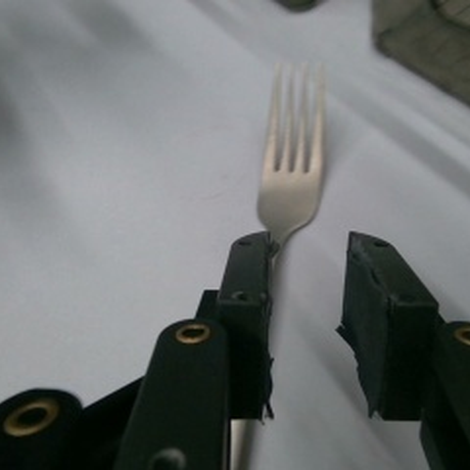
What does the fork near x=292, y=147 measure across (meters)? 0.026 meters
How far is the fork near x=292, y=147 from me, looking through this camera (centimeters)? 17.5 centimeters
